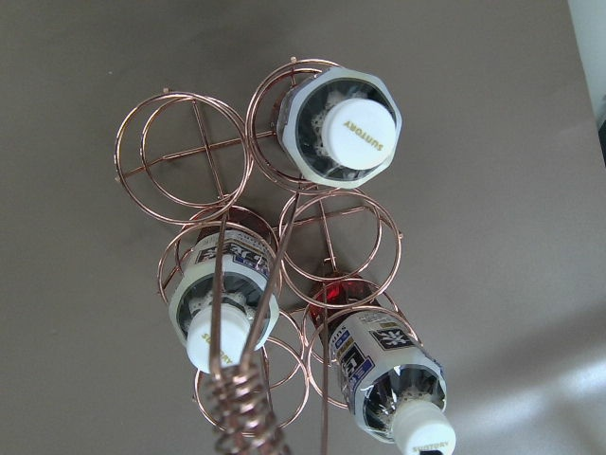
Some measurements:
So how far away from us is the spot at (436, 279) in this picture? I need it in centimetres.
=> 44.1 cm
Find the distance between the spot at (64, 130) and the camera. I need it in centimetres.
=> 37.9 cm
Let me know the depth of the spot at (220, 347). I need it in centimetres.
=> 21.6 cm
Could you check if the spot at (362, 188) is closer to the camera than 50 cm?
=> Yes
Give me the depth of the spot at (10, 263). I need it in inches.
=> 15.9 in
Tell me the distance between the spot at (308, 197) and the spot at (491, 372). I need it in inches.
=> 10.9 in
